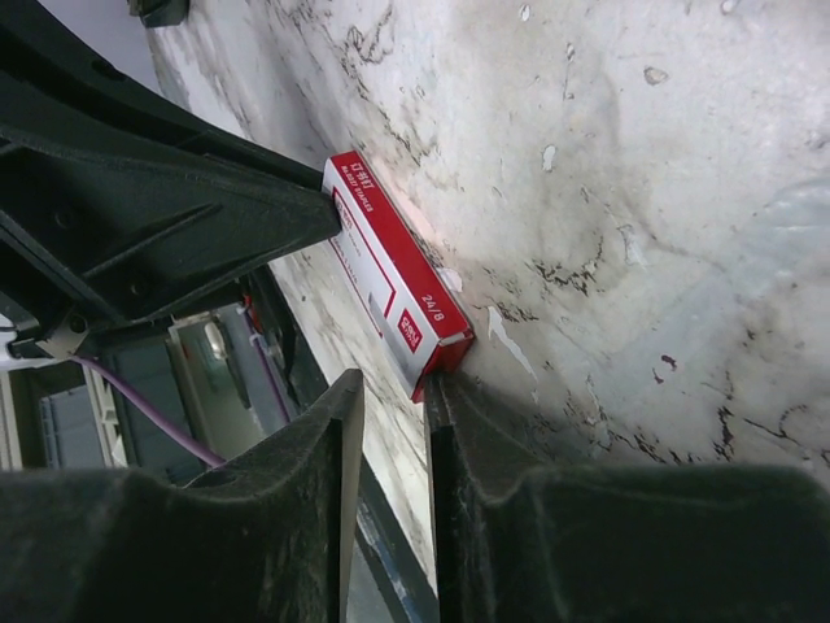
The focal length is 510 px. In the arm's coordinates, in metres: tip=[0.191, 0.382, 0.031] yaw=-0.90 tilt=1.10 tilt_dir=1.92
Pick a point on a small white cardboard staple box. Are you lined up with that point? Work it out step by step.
Small white cardboard staple box: at (419, 323)
Spot straight below the gripper: (408, 371)
Gap right in the picture ≈ 0.006 m
Gap up in the picture ≈ 0.021 m
Picture right, in the arm's axes = (cos(yaw), sin(yaw)) = (cos(-0.90), sin(-0.90)) = (0.622, -0.783)
Picture up, in the arm's axes = (-sin(yaw), cos(yaw)) = (0.783, 0.622)
Move = gap right × picture right + gap up × picture up = 0.006 × (0.622, -0.783) + 0.021 × (0.783, 0.622) = (0.020, 0.008) m
Goal = tip + move = (0.191, 0.382) + (0.020, 0.008) = (0.211, 0.390) m
Length of the move = √(0.020² + 0.008²) = 0.022 m
Lined up (within 0.02 m)? 0.022 ≥ 0.02, so no
